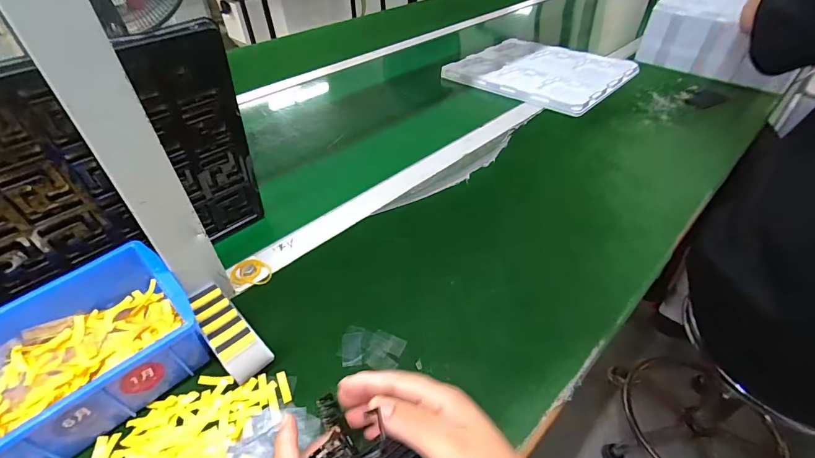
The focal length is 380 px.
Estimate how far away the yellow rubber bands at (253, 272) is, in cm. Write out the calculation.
Edge pixels: (229, 274), (272, 272)
Actual size ~ 4.8 cm
Size in pixels = sqrt((272 - 229)**2 + (274 - 272)**2) = 43 px
Depth = focal length * actual size / size in pixels = 380 * 4.8 / 43 = 42.4 cm
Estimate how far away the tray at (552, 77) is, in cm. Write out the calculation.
Edge pixels: (440, 75), (639, 69)
Actual size ~ 41.2 cm
Size in pixels = sqrt((639 - 440)**2 + (75 - 69)**2) = 199 px
Depth = focal length * actual size / size in pixels = 380 * 41.2 / 199 = 78.7 cm
